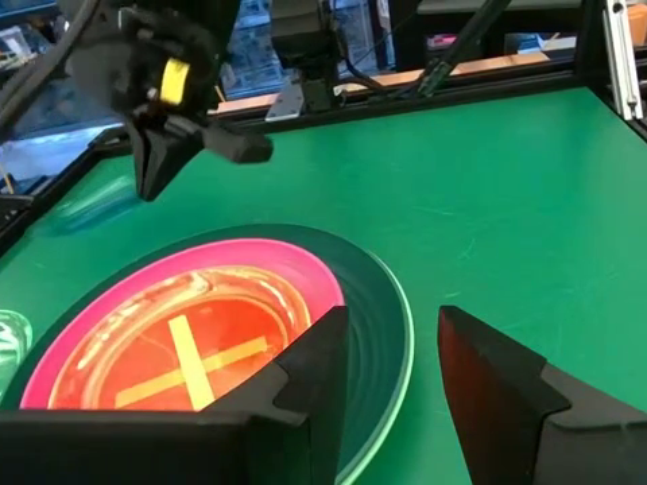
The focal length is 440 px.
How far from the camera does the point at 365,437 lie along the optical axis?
21.2cm

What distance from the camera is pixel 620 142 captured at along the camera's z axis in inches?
17.13

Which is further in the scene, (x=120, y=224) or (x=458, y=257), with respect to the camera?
(x=120, y=224)

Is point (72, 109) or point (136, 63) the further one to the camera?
point (72, 109)

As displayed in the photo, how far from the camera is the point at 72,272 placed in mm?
463

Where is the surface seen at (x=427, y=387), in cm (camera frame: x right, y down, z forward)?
(6.6, 9.2, 27.1)

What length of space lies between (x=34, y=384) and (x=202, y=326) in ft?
0.33

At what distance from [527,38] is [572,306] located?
2.261 ft

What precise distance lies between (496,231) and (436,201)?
7.3cm

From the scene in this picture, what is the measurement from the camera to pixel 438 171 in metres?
0.47

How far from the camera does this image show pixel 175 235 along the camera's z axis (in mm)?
476

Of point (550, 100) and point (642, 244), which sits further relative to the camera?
point (550, 100)

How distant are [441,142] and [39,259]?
475 mm

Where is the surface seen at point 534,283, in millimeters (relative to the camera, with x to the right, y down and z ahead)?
(158, 31, 316)

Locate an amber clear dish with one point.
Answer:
[193, 353]

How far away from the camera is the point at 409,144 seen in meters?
0.53

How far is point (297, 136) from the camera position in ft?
2.00

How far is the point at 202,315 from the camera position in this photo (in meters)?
0.31
